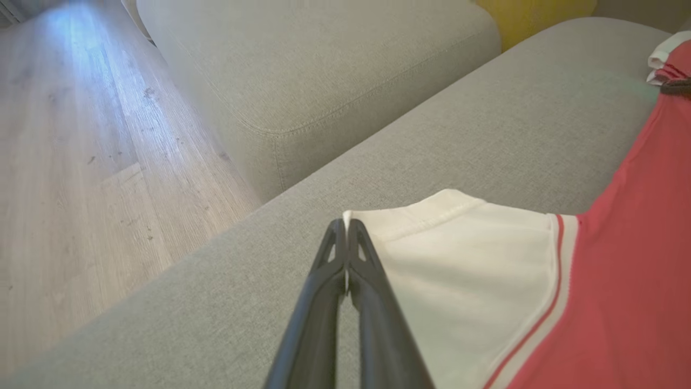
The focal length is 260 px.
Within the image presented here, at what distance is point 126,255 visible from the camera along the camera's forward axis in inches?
26.12

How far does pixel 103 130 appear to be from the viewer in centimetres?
96.4

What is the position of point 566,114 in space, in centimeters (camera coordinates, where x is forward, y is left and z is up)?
(26.5, -23.0, 9.4)

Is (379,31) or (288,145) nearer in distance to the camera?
(288,145)

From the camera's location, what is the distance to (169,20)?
60.9cm

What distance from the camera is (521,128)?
26.1 centimetres

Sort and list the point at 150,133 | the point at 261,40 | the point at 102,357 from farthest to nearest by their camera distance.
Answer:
the point at 150,133
the point at 261,40
the point at 102,357

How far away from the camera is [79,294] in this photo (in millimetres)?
615

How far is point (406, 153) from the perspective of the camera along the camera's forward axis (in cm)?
27.1

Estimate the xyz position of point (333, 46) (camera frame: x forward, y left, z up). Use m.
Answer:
(0.421, 0.019, 0.257)

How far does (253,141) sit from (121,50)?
1581 millimetres

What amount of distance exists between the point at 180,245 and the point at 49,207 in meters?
0.532

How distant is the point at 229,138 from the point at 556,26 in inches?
22.27

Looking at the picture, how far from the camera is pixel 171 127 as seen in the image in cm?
92.6

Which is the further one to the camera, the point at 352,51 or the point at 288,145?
the point at 352,51

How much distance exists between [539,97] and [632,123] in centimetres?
9.0

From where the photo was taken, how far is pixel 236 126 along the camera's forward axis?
402 mm

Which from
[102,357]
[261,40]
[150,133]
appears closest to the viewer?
[102,357]

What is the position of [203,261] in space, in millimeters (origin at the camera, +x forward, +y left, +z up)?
(243, 132, -52)

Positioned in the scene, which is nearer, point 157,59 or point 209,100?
point 209,100

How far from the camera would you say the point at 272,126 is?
37.3 cm

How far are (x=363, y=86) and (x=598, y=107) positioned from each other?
0.284 m

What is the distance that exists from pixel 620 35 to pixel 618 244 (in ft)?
1.320
